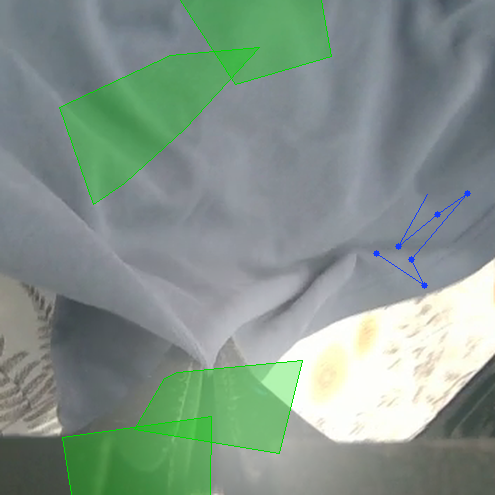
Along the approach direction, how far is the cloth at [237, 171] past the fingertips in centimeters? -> 9.9 centimeters
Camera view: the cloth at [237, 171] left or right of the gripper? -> right
